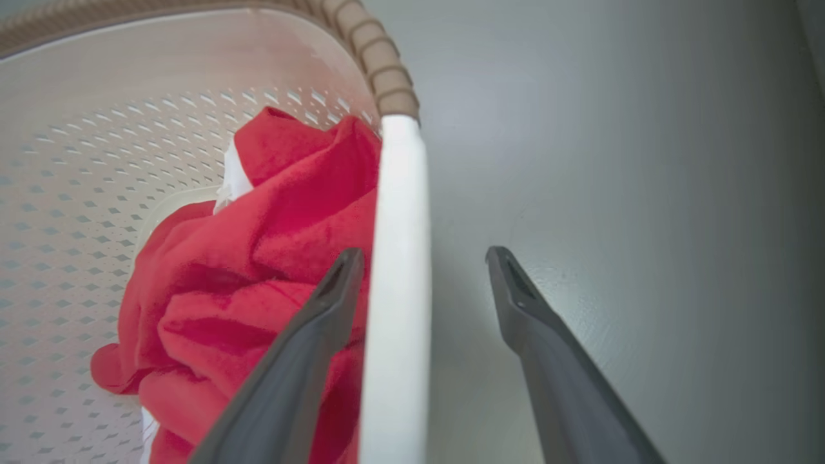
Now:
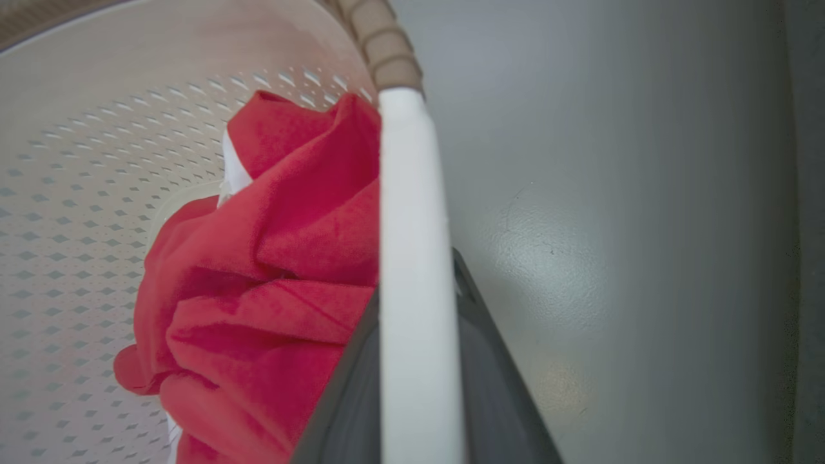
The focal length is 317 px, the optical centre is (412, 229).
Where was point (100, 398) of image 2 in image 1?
[72, 395]
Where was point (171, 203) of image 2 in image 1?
[164, 204]
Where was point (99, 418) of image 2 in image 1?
[70, 415]
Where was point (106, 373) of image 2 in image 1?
[81, 370]
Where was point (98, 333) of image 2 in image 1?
[79, 328]
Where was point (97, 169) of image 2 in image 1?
[96, 165]
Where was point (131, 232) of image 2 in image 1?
[122, 231]
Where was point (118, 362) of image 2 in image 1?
[95, 360]
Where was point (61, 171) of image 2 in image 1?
[60, 165]
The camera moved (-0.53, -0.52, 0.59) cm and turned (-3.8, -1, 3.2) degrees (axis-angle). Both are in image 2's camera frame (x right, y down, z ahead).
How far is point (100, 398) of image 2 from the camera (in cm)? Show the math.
Same point in image 1: (72, 395)
Lens distortion: too large to triangulate
Depth by eye ≈ 20.7 cm
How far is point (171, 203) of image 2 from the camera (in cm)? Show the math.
Same point in image 1: (164, 204)
Lens distortion: small
Without the rotation = (164, 204) rotated by (3.8, 1, -3.2) degrees = (170, 197)
Parallax in y = 197 - 203 = -6 px, too small to triangulate
Depth by eye ≈ 24.1 cm
